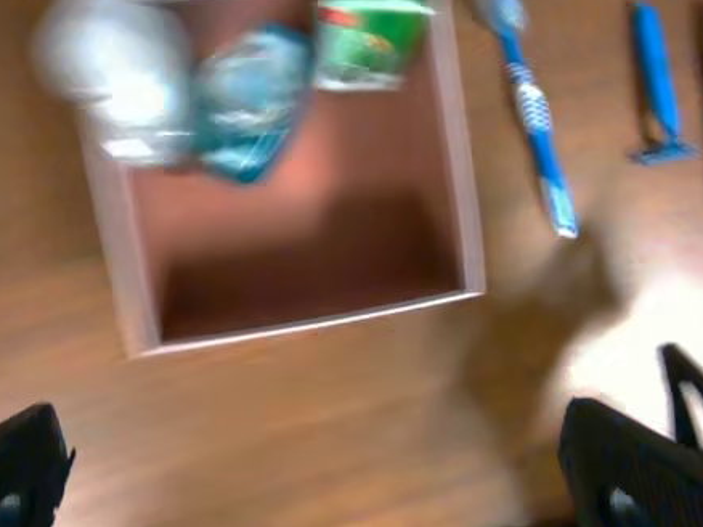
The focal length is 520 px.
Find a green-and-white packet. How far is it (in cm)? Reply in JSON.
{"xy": [366, 28], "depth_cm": 29.3}
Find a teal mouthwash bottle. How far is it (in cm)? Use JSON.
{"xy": [241, 103], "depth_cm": 19.5}
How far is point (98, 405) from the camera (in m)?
0.380
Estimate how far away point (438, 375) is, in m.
0.400
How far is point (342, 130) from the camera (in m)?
0.372
